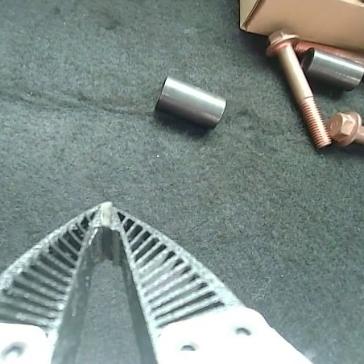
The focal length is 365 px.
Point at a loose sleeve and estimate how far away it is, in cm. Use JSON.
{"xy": [191, 102], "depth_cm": 18.4}
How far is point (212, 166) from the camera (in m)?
0.188
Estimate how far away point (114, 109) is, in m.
0.188
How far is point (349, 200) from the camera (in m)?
0.196
